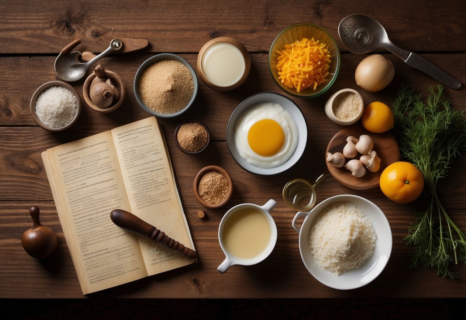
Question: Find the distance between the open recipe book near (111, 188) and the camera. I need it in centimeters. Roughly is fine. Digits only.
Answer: 68

